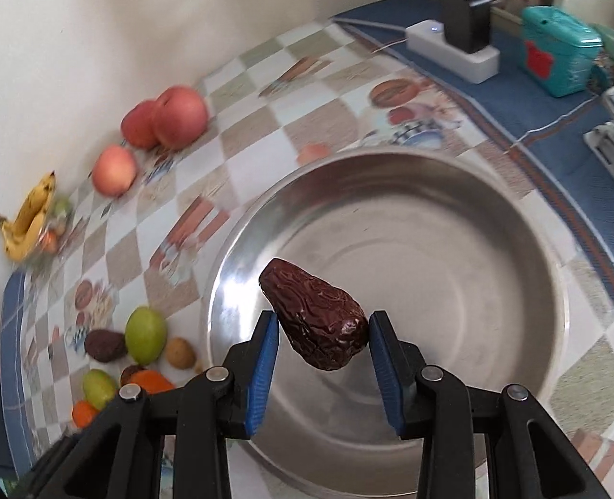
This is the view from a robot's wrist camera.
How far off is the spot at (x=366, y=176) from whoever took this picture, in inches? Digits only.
8.2
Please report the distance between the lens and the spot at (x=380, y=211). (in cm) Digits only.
21.0
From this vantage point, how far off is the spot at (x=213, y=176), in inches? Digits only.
10.9
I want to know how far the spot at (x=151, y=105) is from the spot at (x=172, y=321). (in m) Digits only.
0.298
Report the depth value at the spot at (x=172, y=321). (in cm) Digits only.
23.8
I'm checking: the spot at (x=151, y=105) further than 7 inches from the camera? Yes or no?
Yes
